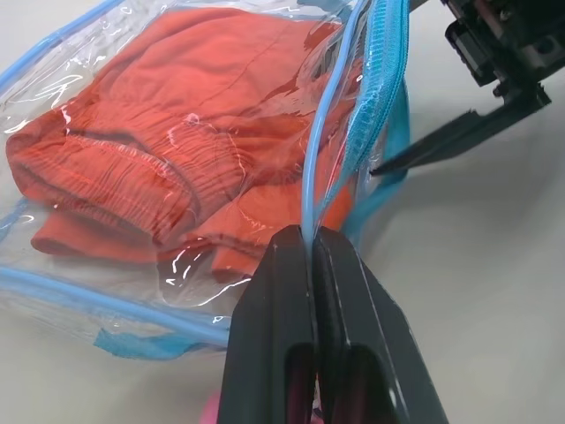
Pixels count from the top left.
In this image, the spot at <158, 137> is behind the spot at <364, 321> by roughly 113 mm.
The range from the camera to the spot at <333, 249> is 76 mm.
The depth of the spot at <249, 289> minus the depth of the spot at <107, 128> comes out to -114 mm.
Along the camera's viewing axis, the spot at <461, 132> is 155 mm out.
